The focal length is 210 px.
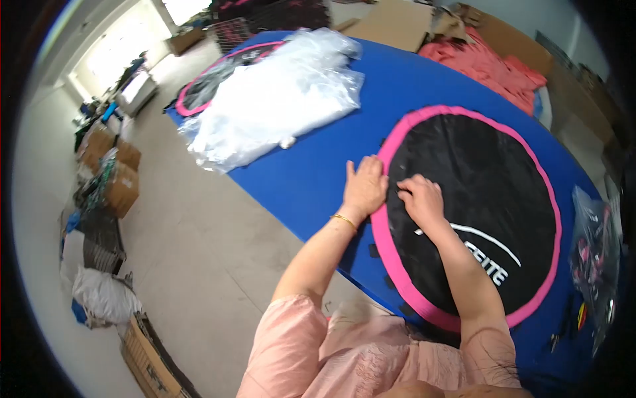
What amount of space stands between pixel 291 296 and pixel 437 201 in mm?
346

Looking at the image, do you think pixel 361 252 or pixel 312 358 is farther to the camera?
pixel 361 252

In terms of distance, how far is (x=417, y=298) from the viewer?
0.380 meters

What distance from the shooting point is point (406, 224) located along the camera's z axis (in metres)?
0.463

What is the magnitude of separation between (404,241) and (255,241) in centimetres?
86.7

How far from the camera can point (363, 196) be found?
466mm

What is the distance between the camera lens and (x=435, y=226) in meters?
0.373

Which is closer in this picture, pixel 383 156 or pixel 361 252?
pixel 361 252

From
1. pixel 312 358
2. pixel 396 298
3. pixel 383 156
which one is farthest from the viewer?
pixel 383 156

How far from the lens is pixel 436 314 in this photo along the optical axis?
363 millimetres

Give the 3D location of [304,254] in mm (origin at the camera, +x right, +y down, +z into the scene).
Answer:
(-38, 102, 355)

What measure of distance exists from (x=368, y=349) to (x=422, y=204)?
30.0cm

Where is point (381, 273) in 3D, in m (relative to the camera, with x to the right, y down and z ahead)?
(0.123, 0.169, 0.419)

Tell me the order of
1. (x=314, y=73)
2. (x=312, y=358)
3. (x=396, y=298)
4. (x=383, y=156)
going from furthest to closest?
(x=314, y=73) → (x=383, y=156) → (x=396, y=298) → (x=312, y=358)

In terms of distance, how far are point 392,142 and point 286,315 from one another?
19.91 inches

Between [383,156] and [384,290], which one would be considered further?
[383,156]

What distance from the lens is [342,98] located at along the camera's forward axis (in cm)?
61.7

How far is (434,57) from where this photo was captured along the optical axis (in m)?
1.111

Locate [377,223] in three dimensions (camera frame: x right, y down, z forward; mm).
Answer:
(123, 61, 471)

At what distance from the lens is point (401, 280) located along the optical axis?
1.313 ft

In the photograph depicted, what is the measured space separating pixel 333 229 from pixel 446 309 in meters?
0.342

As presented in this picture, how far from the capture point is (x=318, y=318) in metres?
0.273

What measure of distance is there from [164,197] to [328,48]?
1791 millimetres
